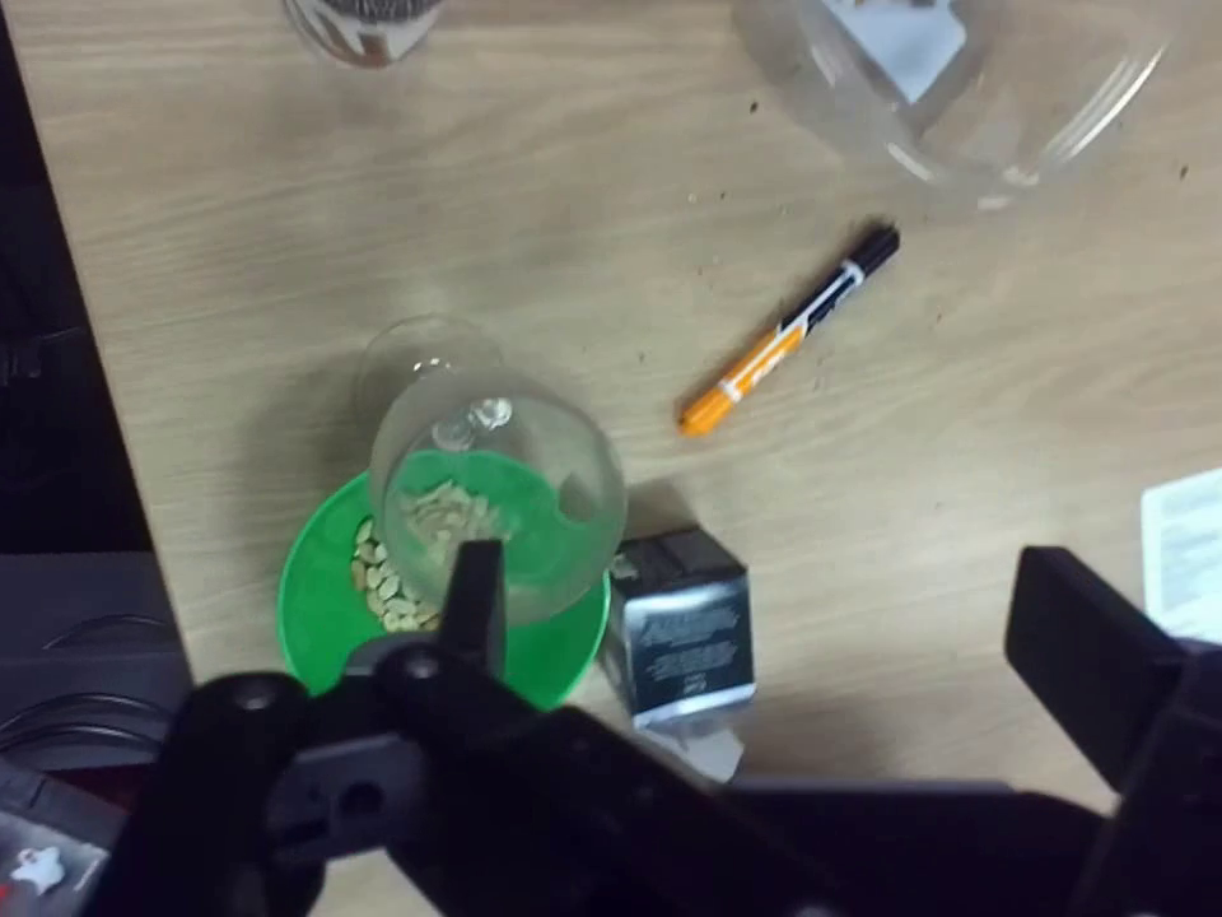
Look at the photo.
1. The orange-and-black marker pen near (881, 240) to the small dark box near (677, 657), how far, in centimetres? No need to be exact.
Close to 25 centimetres.
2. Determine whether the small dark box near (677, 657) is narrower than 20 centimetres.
yes
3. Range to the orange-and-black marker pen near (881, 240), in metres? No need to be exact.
Roughly 0.51 metres.
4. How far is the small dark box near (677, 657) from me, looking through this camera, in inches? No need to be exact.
Close to 19 inches.
